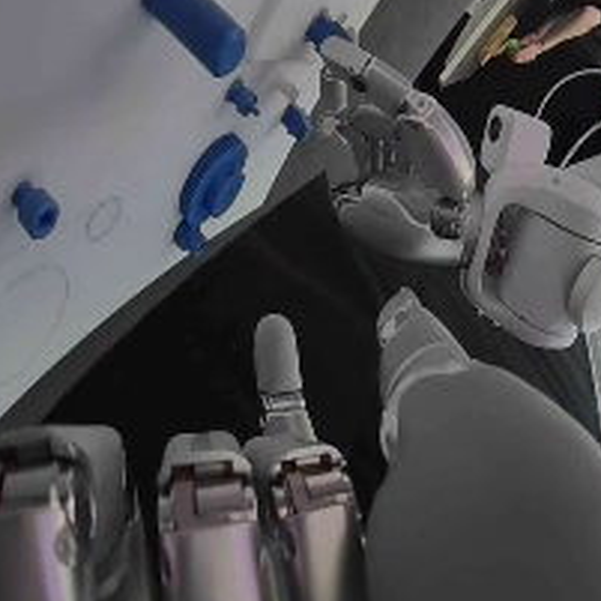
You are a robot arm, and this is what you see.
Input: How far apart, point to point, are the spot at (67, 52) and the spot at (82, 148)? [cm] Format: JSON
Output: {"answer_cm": 3.8}
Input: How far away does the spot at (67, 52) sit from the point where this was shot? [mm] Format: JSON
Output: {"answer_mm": 114}
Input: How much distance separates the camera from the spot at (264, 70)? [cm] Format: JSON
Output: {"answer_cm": 26.7}
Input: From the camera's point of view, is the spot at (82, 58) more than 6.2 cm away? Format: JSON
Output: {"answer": true}
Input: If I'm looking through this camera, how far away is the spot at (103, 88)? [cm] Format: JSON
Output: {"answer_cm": 13.9}
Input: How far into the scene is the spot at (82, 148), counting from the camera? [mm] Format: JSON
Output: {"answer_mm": 148}
